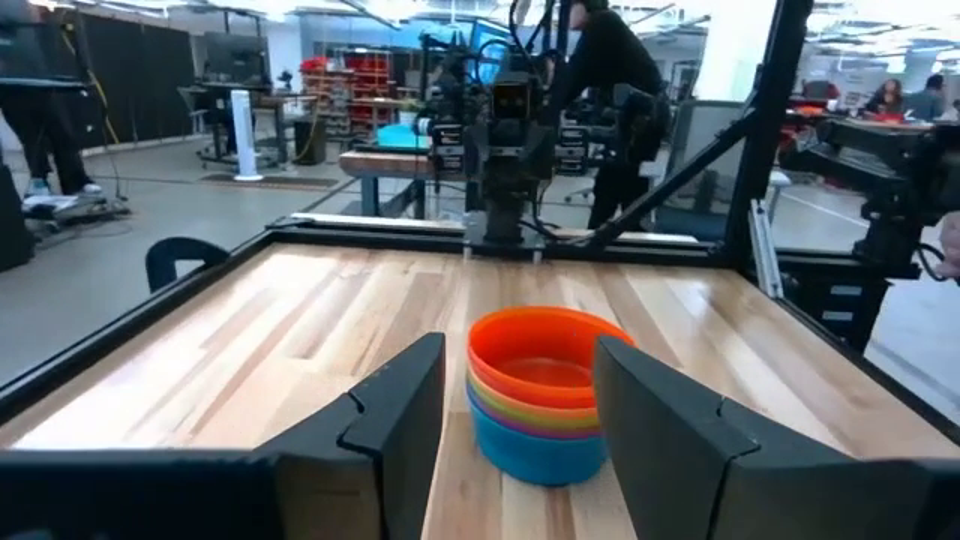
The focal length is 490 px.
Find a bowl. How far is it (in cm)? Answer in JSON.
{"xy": [548, 462], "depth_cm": 30.6}
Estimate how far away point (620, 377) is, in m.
0.087
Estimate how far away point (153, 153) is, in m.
5.503
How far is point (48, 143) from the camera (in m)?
3.399
